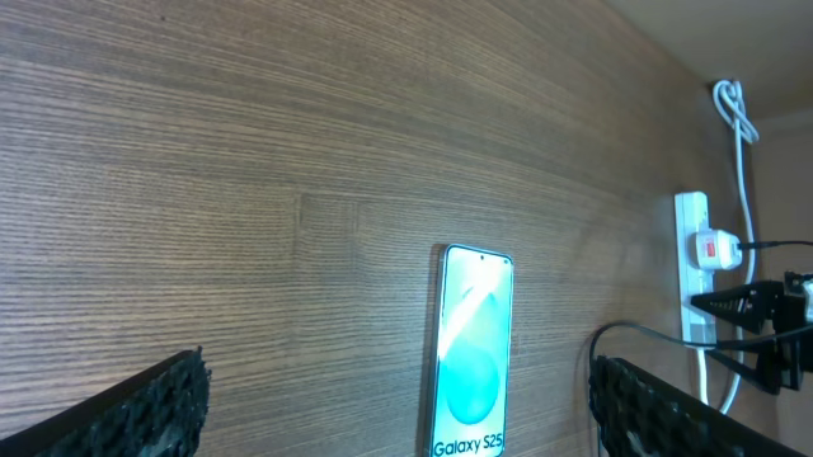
How far away from the viewer does the phone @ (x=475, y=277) sit, in centimetres? Leave out the unit.
29.2
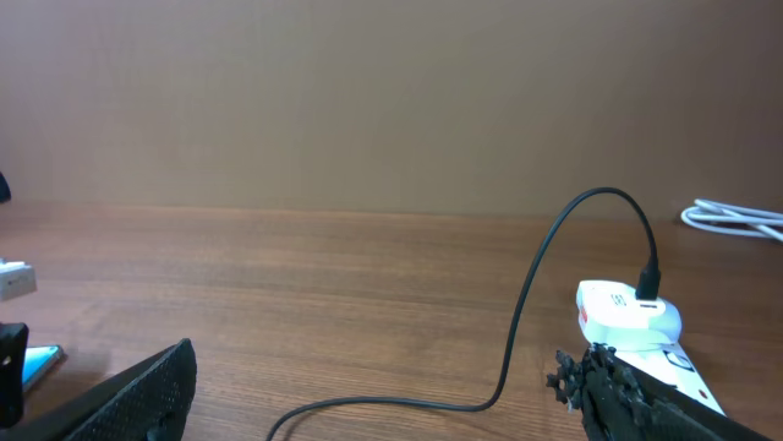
How far away from the viewer does the phone @ (x=42, y=355) sit, in centimetres? Leave out the unit.
36.0
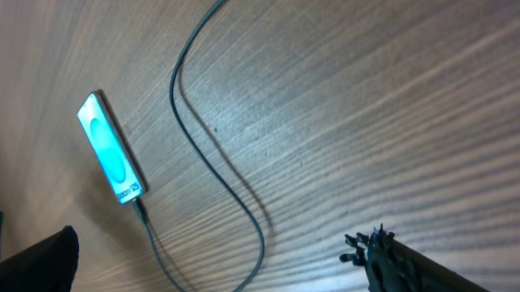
How far away from the viewer does the phone sit, in centimetres? Leave out the unit.
38.3
